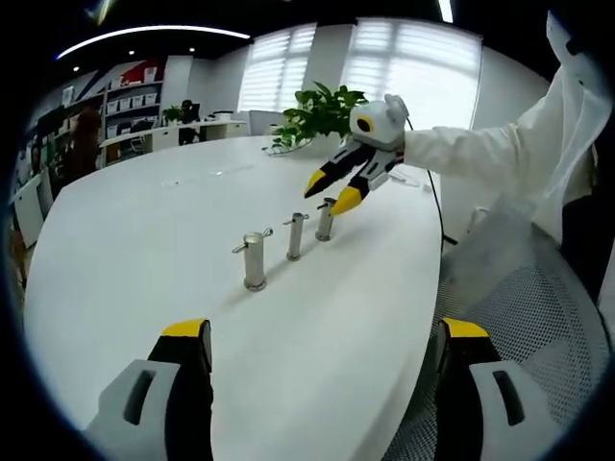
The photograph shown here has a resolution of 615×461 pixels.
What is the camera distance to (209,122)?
2.45 metres

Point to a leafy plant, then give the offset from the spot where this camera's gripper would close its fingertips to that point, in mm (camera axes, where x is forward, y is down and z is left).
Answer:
(318, 111), offset (652, -588, 11)

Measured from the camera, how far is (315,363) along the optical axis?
15.4 centimetres

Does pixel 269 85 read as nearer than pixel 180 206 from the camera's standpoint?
No

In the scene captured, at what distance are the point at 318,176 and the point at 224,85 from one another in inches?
200.43

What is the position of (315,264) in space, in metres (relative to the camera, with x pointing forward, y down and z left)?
(0.270, 0.040, 0.006)

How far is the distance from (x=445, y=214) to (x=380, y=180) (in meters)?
2.24

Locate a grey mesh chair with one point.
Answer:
(518,288)

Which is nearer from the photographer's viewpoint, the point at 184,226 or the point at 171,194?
the point at 184,226

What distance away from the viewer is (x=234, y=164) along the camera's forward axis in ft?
1.94

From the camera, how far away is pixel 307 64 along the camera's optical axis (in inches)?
89.07

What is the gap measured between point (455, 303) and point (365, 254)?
17.1 centimetres

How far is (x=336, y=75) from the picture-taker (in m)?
2.12

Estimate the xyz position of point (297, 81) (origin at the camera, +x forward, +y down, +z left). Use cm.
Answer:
(253.1, -241.1, 36.0)

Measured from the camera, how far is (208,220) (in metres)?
0.31

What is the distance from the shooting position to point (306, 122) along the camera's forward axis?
0.79 m

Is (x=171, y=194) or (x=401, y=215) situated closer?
(x=171, y=194)

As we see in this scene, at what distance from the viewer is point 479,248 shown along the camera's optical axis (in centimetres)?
26.2

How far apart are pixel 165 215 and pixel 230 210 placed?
128 millimetres
